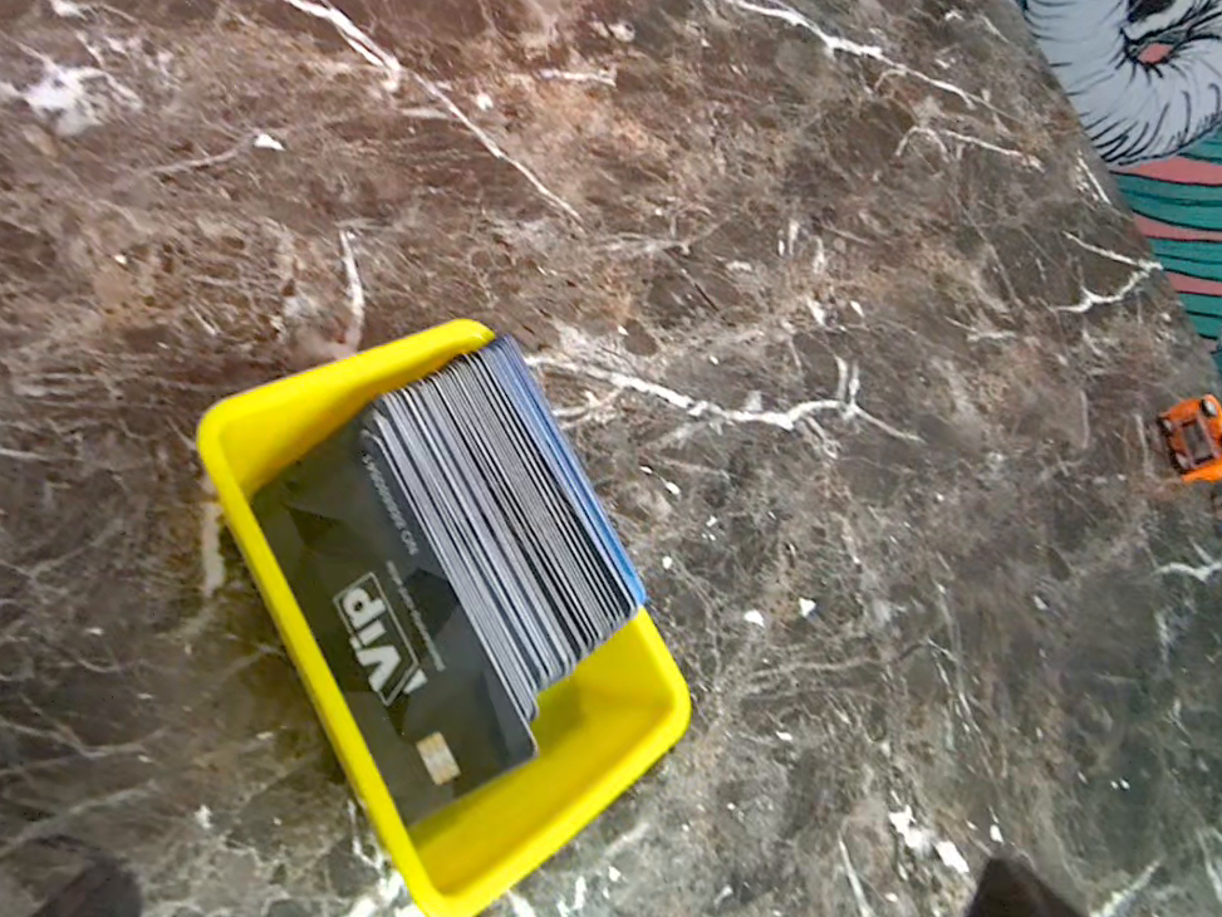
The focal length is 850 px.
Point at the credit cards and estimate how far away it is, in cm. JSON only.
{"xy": [482, 534], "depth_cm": 22.8}
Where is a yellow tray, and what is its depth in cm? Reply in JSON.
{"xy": [539, 817], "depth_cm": 21.7}
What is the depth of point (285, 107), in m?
0.32
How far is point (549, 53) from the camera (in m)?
0.40
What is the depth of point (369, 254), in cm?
30.6
